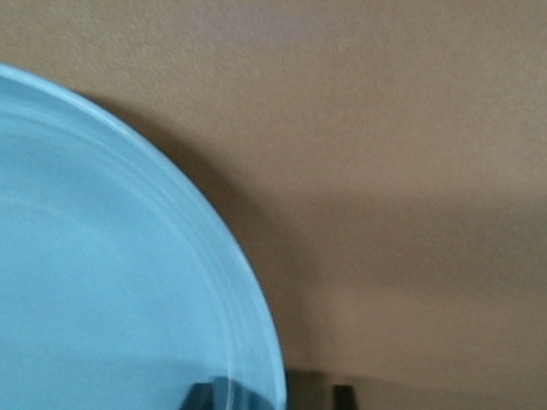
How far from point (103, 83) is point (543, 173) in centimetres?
13.7

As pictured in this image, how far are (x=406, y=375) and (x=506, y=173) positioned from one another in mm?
73

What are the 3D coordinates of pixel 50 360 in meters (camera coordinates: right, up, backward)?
(-0.075, -0.052, -0.160)

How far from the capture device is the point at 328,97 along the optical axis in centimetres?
14.4

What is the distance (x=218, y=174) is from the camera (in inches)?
5.93

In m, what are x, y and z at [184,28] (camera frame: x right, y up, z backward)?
(-0.026, 0.052, -0.146)

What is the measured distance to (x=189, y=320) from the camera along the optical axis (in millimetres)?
152

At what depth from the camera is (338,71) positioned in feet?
0.469

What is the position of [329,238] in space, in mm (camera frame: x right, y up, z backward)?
(18, -11, -150)

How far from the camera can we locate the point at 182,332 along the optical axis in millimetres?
153

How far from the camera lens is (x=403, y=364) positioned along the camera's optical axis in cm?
15.3

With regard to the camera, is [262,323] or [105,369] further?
[105,369]

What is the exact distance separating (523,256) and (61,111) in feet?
0.480

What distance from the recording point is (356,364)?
6.07 inches

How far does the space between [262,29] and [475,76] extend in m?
0.064

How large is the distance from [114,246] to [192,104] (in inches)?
2.00

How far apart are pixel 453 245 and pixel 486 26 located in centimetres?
6.6

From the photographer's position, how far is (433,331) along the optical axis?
15.0 cm

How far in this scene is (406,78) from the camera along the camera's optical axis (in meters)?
0.141
